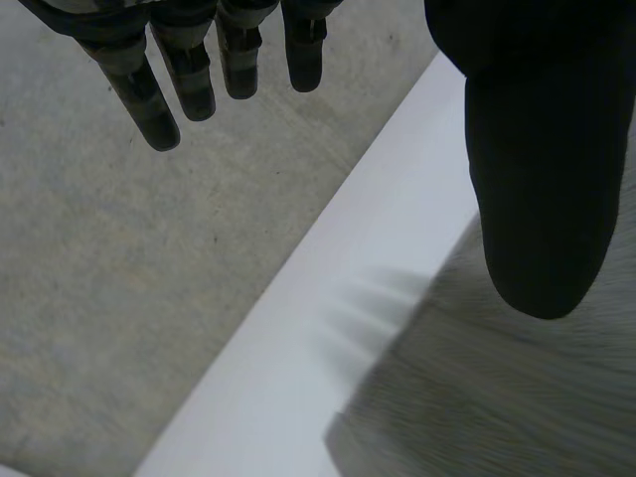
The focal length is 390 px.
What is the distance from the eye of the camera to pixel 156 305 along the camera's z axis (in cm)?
51.8

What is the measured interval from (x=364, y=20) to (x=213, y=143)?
1.014 feet

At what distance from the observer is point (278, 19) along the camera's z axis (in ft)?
1.820

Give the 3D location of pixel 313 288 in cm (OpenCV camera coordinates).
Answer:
(-0.6, 5.1, 42.8)

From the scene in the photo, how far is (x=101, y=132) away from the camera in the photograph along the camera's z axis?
1.584 ft

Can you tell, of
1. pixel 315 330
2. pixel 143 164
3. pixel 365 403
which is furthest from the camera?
pixel 143 164

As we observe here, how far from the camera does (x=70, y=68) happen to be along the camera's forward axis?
0.466 metres

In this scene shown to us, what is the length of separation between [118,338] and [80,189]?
195mm

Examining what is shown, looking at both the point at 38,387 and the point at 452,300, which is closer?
the point at 452,300

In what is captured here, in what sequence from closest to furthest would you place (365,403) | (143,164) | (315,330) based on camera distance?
(365,403)
(315,330)
(143,164)

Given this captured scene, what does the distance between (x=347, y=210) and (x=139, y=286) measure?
289 millimetres

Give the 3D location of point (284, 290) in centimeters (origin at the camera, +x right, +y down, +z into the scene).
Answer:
(-4.3, 6.2, 49.7)

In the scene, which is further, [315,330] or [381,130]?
[381,130]

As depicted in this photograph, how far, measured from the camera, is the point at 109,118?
0.485 metres

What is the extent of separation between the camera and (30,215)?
461 millimetres

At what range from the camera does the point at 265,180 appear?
0.561 m

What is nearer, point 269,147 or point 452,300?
point 452,300

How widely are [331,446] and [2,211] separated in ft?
1.508

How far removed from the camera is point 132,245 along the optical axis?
1.651 ft

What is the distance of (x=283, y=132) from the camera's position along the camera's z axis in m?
0.567

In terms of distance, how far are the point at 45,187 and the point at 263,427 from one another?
0.386 metres

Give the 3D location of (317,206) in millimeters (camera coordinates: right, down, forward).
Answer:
(-2, -54, 590)

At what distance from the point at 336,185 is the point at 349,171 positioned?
3.1 cm
